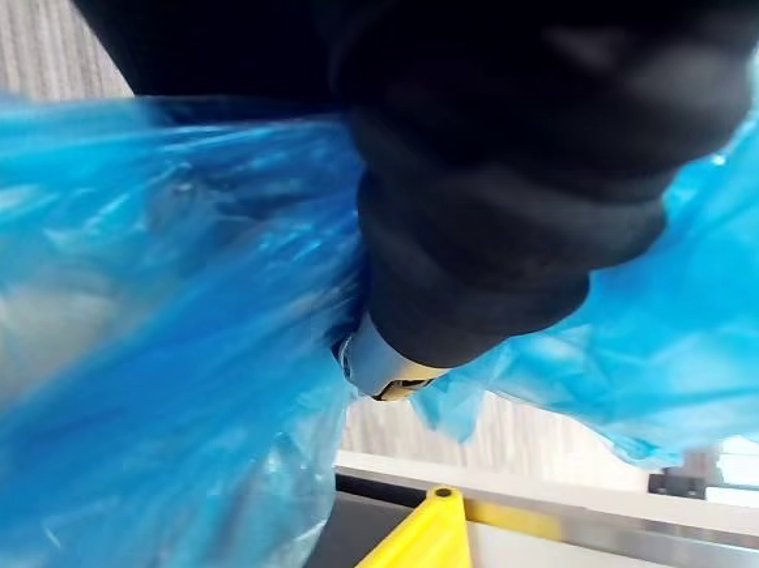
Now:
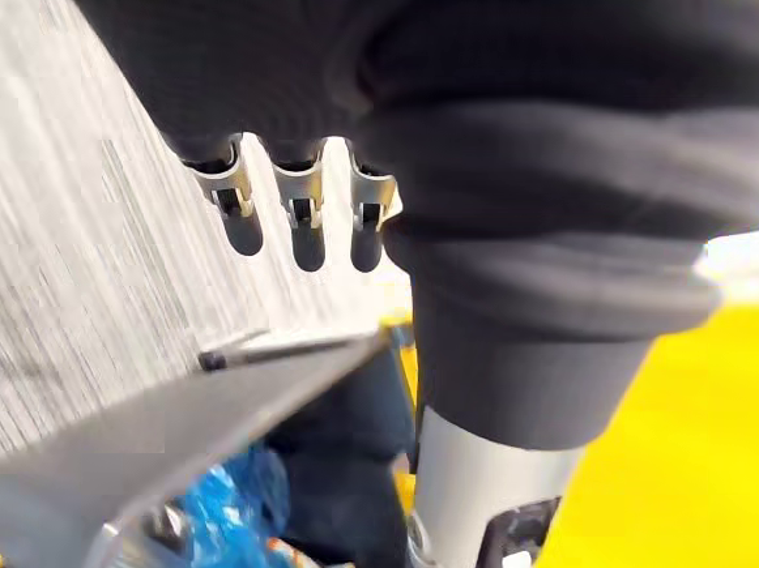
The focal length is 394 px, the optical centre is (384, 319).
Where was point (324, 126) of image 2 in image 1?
moved
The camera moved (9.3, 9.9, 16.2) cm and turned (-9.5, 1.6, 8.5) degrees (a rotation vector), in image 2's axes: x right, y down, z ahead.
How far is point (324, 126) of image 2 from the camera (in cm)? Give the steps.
Same point in image 1: it moved, so can't triangulate
Estimated depth ≈ 7.4 cm
